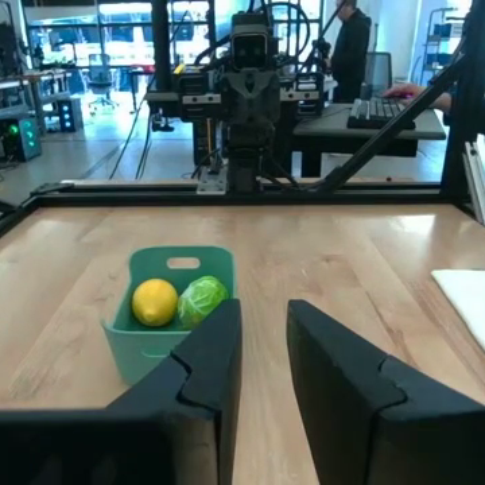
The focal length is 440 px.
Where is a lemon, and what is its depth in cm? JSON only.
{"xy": [156, 298], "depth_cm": 38.9}
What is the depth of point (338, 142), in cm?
107.2
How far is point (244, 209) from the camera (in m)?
0.730
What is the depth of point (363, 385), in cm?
6.4
